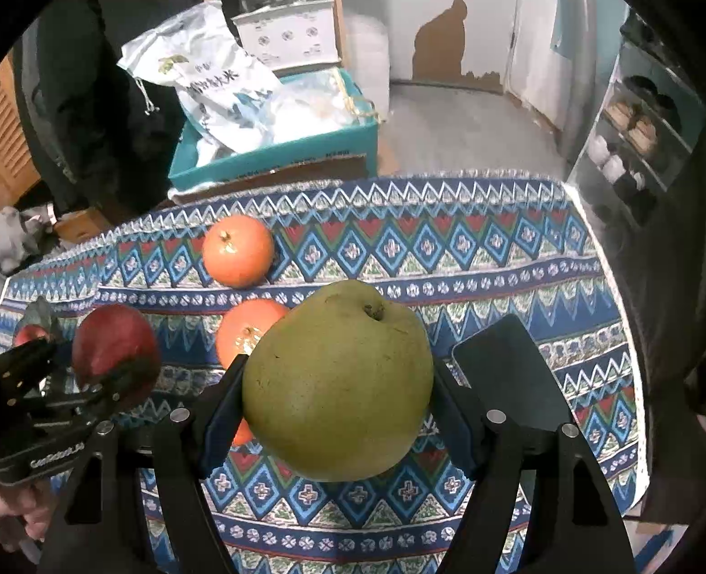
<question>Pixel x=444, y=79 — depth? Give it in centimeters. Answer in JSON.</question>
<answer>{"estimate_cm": 118.0}</answer>
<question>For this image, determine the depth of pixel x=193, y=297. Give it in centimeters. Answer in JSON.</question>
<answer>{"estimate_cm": 24.2}</answer>
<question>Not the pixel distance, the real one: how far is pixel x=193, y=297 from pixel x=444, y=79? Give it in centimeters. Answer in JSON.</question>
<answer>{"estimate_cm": 163.7}</answer>
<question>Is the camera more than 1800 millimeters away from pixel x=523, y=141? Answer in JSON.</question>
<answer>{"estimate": false}</answer>
